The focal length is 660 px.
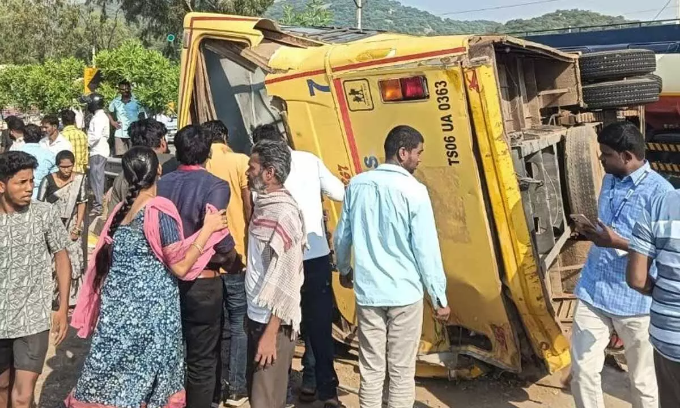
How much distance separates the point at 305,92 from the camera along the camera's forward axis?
13.5ft

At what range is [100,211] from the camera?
354 inches

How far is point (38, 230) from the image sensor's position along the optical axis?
3.26 meters

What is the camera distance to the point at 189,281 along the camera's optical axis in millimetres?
3344

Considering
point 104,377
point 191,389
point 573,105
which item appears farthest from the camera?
point 573,105

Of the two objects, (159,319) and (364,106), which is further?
(364,106)

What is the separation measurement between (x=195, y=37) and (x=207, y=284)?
2.34m

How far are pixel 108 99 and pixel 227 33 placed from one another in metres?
9.70

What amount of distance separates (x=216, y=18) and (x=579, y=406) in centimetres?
354

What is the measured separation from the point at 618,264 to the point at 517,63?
1.77 meters

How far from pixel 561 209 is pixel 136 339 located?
2.46m

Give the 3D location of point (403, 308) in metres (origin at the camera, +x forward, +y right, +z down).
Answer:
(3.15, 0.30, 0.50)

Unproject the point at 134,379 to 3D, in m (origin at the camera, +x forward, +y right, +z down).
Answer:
(2.97, -0.93, 0.79)

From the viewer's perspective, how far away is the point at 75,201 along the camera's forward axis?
17.5 feet

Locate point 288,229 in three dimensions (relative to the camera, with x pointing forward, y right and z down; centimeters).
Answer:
(295, -23, 11)

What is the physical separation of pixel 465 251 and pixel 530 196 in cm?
46

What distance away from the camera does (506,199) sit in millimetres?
3459

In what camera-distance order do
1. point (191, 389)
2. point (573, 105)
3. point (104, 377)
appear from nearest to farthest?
point (104, 377) → point (191, 389) → point (573, 105)

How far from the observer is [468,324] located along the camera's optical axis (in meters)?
3.83

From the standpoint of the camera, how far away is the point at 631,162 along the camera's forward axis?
117 inches

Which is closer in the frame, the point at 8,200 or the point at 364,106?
the point at 8,200

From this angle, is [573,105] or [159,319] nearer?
[159,319]

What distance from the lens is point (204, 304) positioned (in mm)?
3389
